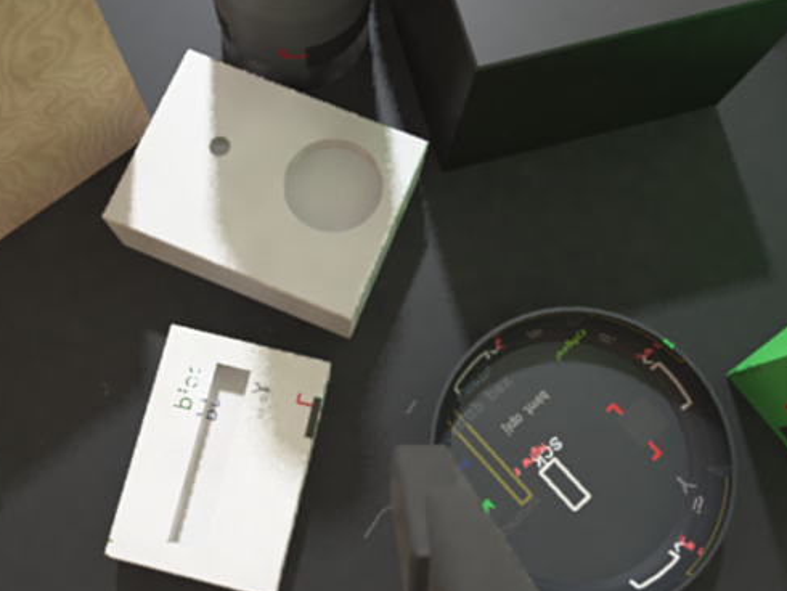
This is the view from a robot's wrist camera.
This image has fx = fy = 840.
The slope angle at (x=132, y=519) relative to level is 0 deg.
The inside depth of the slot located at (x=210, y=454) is 0.8 cm.
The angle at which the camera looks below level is 76 deg.
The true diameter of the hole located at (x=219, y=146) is 0.6 cm.
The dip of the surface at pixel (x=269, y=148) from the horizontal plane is 0 deg.
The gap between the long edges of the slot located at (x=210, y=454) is 1.1 cm.
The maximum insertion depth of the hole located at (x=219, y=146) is 0.5 cm.
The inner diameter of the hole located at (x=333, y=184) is 2.9 cm.
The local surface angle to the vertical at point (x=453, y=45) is 0 deg.
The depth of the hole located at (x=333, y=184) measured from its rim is 0.7 cm.
